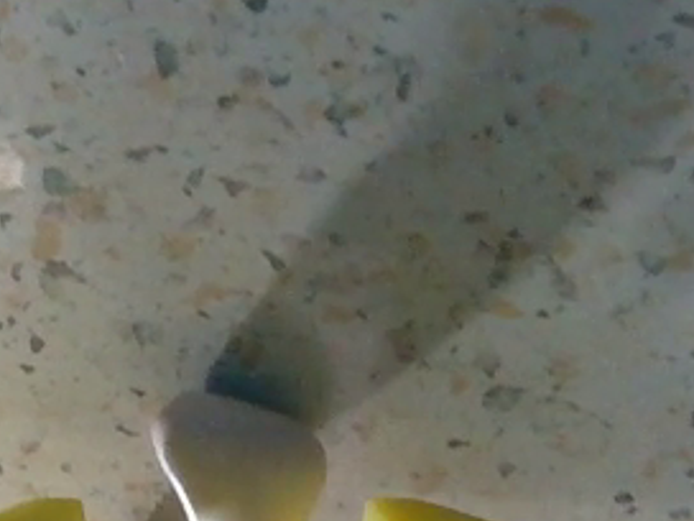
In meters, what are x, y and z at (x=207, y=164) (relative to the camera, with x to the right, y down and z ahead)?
(-0.012, -0.008, 0.085)

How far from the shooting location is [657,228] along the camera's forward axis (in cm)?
8.7

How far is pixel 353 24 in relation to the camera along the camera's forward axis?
0.08 m

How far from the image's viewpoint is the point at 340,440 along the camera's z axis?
0.331ft

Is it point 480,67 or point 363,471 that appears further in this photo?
point 363,471

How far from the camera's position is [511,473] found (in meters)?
0.10

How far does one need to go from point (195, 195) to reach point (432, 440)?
3.4 centimetres

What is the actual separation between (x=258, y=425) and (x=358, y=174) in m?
0.03

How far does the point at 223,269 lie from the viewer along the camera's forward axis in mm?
90

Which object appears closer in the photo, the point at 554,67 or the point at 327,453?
the point at 554,67

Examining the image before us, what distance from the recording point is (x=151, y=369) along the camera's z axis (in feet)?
0.32

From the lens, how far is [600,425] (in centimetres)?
9.8

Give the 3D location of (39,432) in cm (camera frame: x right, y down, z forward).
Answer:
(-3.2, 1.8, 10.2)

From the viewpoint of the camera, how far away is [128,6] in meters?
0.08

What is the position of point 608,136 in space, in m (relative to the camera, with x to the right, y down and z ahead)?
(0.021, -0.010, 0.082)

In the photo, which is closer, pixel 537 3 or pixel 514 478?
pixel 537 3

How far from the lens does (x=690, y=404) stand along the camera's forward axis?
96 millimetres

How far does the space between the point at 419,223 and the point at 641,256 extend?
0.061ft

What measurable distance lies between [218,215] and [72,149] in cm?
1.4

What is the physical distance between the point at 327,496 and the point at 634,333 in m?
0.04
